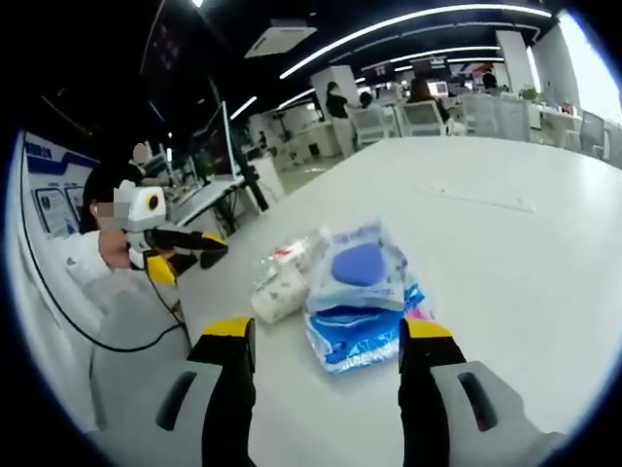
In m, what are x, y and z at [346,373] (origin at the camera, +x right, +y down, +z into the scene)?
(0.027, 0.165, 0.187)

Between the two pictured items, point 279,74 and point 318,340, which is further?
point 279,74

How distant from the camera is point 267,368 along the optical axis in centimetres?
21.6

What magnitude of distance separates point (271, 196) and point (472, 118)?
9.051ft

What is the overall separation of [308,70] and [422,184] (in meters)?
5.802

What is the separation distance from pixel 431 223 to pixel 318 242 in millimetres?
216

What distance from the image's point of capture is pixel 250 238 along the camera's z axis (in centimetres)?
55.5

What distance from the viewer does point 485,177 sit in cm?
40.2

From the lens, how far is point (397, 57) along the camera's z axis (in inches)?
143.17

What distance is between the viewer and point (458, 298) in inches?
8.24

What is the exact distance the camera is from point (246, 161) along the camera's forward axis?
0.698 metres

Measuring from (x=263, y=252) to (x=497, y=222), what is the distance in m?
0.501

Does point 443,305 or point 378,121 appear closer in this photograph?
point 443,305

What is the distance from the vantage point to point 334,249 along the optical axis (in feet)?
1.218

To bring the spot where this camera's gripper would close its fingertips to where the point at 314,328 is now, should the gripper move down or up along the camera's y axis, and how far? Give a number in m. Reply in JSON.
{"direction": "down", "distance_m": 0.051}

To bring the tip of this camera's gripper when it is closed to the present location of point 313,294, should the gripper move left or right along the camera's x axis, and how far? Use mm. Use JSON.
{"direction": "left", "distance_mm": 22}

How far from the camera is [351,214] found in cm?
47.7

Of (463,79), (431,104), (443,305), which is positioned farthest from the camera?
(463,79)

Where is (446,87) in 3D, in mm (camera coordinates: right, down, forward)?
(1883, -2111, 2153)

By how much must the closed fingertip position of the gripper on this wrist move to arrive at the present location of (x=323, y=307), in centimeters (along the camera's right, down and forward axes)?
(-1.0, 3.1, 7.8)

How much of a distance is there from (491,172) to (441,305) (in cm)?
44.6

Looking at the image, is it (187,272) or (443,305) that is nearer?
(443,305)

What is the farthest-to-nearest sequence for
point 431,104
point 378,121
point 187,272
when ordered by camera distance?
1. point 378,121
2. point 431,104
3. point 187,272

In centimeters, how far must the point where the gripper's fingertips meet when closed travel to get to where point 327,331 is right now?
8.7

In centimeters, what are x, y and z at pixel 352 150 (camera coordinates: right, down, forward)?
(53.5, -135.6, 347.6)

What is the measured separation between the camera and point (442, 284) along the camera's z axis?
9.32 inches

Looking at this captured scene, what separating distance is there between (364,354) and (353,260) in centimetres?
14.4
